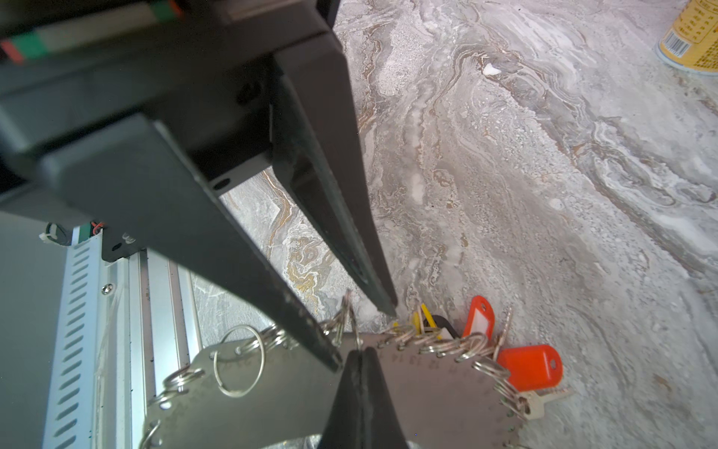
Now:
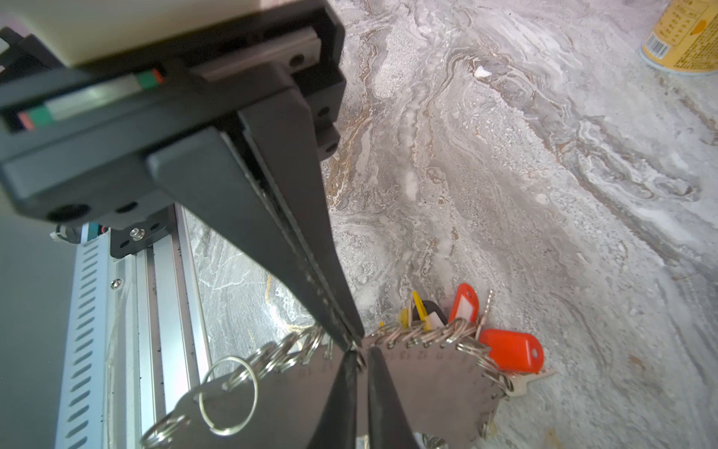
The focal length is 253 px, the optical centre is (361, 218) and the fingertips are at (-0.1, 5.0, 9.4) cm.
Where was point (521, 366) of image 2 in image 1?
[539, 383]
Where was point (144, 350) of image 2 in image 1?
[136, 360]
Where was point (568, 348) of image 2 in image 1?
[588, 366]
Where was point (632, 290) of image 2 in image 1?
[654, 304]
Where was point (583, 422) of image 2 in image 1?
[604, 447]
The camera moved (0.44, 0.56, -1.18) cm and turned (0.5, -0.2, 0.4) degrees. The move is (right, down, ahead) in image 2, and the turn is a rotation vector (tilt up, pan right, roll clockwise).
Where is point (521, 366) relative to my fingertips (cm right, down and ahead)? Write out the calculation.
Match in image 1: (539, 383)
Lens distortion: small
With the camera's turn undone = (539, 383) rotated by (-0.5, 0.2, -0.4) degrees = (543, 385)
Disparity in x = 543 - 521 = 22 px
Pixels from centre = 543 - 361 = 182 px
Depth = (focal length · move right - pixels from centre · move ahead) / disparity = (253 · 0.44 - 182 · (-1.18)) / 22 = (111.32 - (-214.76)) / 22 = 326.08 / 22 = 14.8 cm
Right of the camera ≈ 9.4 cm
Down from the camera ≈ 8.2 cm
From the fingertips = (right, down, depth) - fingertips = (9.4, 8.2, 14.8) - (-0.1, 5.0, 9.4) = (9.5, 3.2, 5.4) cm
Between the fingers? no
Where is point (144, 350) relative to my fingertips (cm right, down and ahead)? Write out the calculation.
Match in image 1: (136, 360)
Lens distortion: small
With the camera's turn undone = (136, 360) rotated by (-0.5, 0.2, -0.4) degrees = (137, 364)
Disparity in y = 364 - 350 = 14 px
Pixels from centre = 364 - 218 = 146 px
Depth = (focal length · move down - pixels from centre · move ahead) / disparity = (253 · 0.56 - 146 · (-1.18)) / 14 = (141.68 - (-172.28)) / 14 = 313.96 / 14 = 22.4 cm
Right of the camera ≈ -19.2 cm
Down from the camera ≈ 11.0 cm
From the fingertips = (right, down, depth) - fingertips = (-19.2, 11.0, 22.4) - (-0.1, 5.0, 9.4) = (-19.1, 6.0, 13.0) cm
Between the fingers? no
